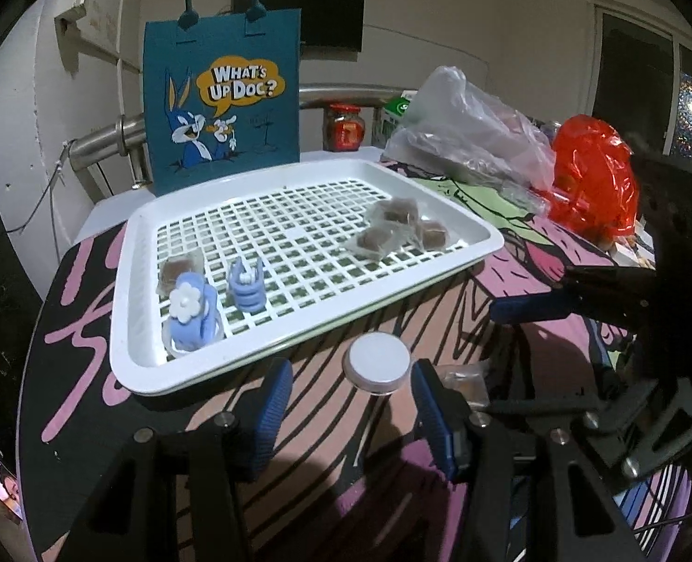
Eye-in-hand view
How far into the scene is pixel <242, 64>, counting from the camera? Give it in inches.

13.2in.

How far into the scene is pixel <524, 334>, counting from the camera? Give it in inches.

7.4in.

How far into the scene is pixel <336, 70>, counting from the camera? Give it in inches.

55.1in.

